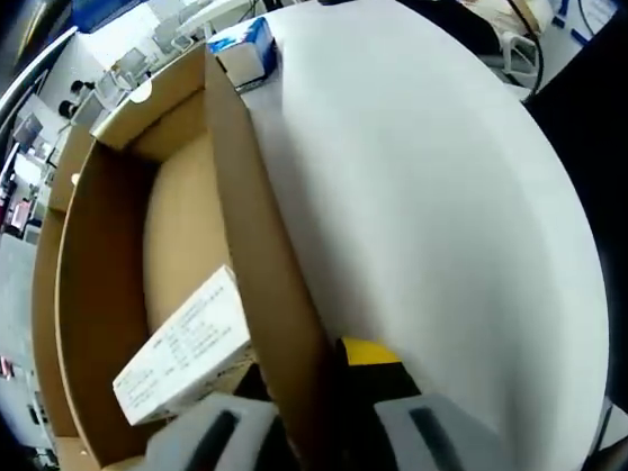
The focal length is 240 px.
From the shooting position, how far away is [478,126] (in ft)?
0.482

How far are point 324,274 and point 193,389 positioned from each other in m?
0.097

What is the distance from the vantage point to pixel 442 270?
0.123 metres

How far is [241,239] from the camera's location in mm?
83

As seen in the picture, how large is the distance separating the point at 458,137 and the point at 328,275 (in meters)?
0.145

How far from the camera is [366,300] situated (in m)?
0.130

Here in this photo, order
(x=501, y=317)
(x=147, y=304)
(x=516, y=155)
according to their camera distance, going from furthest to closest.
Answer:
(x=147, y=304)
(x=516, y=155)
(x=501, y=317)

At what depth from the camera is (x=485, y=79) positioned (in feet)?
0.532

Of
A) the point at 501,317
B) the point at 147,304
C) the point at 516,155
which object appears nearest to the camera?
the point at 501,317

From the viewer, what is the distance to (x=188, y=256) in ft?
0.556

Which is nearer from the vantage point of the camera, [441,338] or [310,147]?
[441,338]

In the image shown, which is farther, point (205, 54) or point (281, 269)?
point (205, 54)

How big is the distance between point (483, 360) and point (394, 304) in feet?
0.224

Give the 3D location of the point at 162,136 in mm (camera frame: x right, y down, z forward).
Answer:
(-162, -105, 199)

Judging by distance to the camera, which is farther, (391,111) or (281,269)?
(391,111)

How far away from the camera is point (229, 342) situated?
0.076 meters

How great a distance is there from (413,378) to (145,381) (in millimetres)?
140

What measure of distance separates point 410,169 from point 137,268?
24.1 centimetres

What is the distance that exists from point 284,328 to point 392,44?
32.2cm

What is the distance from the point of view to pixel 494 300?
0.108m

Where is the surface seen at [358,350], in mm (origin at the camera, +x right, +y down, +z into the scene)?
(20, 51, 96)

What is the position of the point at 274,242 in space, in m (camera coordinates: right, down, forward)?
(-0.020, 0.003, 0.119)

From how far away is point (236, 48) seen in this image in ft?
0.627
